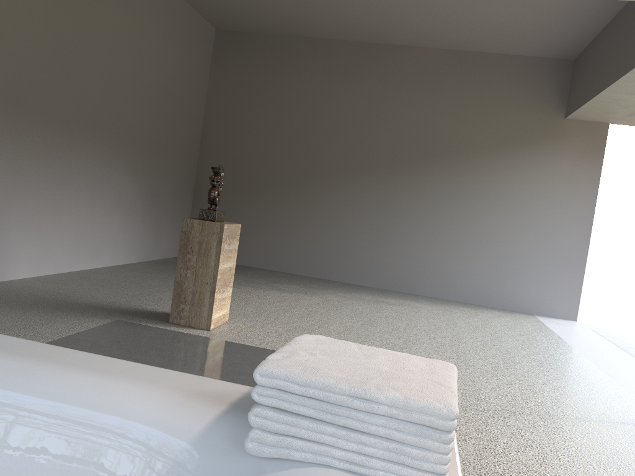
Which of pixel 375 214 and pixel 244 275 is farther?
pixel 375 214

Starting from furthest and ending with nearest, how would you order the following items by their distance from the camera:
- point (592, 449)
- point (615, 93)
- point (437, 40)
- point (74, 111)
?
1. point (437, 40)
2. point (615, 93)
3. point (74, 111)
4. point (592, 449)

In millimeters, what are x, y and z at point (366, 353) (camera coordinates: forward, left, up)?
(1027, -91, -226)

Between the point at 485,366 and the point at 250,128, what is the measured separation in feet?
15.0

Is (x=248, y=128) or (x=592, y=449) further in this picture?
(x=248, y=128)

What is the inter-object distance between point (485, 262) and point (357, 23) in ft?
10.4

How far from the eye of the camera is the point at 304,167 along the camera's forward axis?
6.99 meters

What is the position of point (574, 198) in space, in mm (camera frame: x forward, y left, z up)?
(6395, -2989, 401)

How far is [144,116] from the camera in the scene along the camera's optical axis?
18.9 ft

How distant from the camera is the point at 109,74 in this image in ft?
16.6

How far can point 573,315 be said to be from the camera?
6419 millimetres

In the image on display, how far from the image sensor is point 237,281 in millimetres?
5740

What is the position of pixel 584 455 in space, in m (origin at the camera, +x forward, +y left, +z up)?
(2.35, -1.14, -0.95)

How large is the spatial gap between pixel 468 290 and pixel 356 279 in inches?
53.5

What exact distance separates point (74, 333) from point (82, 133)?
2368mm

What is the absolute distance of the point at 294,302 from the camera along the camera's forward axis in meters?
4.99

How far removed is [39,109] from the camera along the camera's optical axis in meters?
4.24

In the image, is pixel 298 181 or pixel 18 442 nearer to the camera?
pixel 18 442

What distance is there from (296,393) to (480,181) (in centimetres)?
615

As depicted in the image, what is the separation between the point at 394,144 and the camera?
678cm

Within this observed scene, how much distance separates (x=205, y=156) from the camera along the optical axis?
7.24 meters

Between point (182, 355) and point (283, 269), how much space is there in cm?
414

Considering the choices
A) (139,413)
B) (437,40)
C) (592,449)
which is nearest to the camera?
(139,413)
